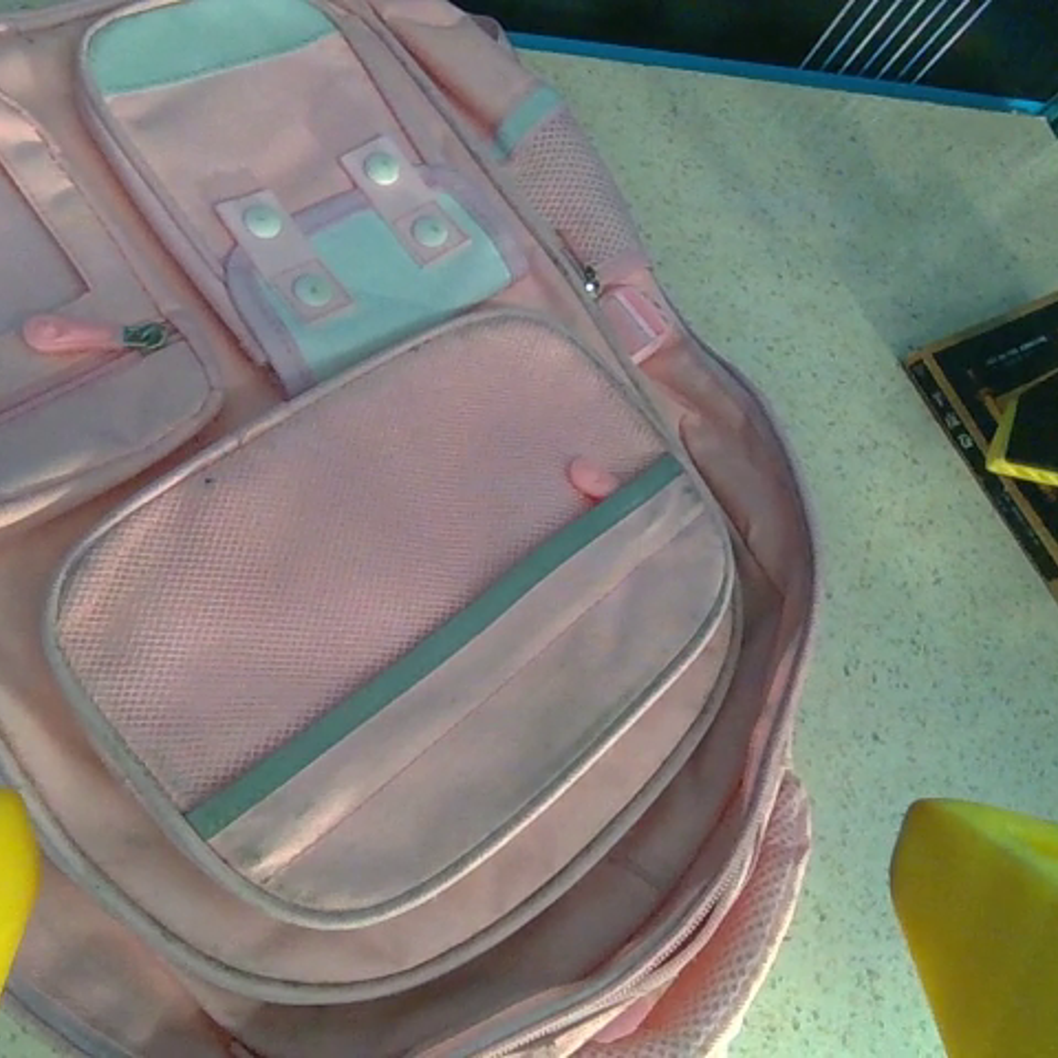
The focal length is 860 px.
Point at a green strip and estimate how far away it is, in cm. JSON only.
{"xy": [446, 640], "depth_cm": 26.4}
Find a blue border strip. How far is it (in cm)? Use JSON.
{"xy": [710, 67], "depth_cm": 55.8}
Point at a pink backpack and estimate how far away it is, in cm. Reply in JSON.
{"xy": [270, 490], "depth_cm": 26.7}
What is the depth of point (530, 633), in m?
0.27
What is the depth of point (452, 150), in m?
0.36
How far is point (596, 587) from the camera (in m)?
0.28
